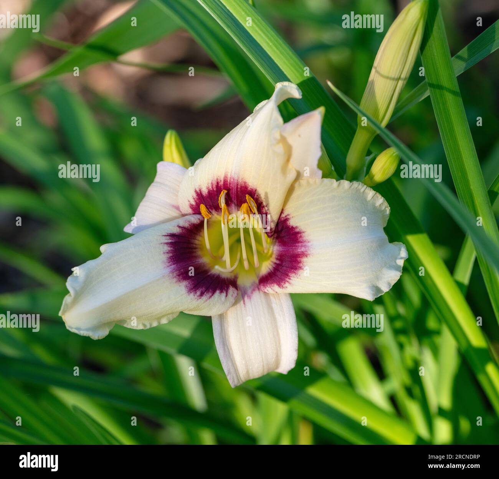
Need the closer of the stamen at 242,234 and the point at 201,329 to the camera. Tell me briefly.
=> The stamen at 242,234 sits closer.
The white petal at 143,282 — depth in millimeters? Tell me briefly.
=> Depth: 257 mm.
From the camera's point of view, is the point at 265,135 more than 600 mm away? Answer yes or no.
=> no
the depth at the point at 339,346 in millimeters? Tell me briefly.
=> The point at 339,346 sits about 376 mm away.
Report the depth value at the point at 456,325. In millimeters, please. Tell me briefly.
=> 293 mm or so.
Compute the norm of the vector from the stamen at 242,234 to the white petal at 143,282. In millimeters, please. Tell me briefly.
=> 41 mm or so.
